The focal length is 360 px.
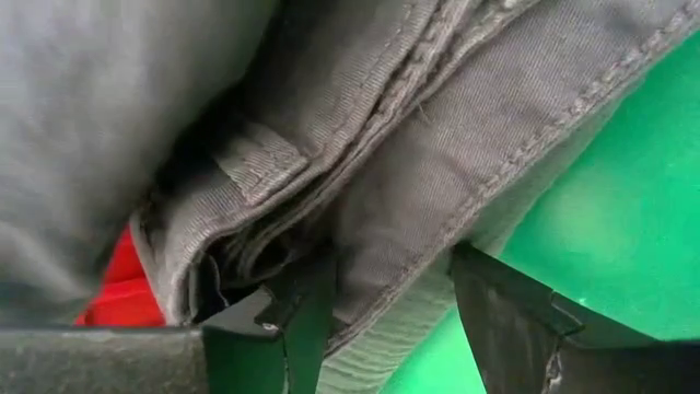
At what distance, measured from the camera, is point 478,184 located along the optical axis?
8.6 cm

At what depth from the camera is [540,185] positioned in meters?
0.09

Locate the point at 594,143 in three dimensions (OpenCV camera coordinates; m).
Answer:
(0.067, -0.016, 0.097)

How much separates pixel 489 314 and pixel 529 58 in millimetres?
58

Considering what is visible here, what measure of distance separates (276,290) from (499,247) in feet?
0.23

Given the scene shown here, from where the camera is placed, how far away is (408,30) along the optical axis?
0.08 meters

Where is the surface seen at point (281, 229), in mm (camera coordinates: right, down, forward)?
(-19, 7, 92)

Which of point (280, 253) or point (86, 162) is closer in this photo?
point (86, 162)

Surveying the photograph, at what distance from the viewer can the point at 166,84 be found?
7.0cm

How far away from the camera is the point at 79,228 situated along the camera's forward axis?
82 mm

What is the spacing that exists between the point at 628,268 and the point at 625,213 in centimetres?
1.5

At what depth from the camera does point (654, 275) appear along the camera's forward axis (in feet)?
0.31

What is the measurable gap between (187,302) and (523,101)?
3.69 inches

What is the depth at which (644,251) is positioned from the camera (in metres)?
0.09

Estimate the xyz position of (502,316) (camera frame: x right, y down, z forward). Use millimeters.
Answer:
(32, 25, 75)

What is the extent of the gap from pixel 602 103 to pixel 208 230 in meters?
0.09

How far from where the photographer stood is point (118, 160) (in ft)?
0.25

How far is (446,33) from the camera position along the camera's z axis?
2.99 inches
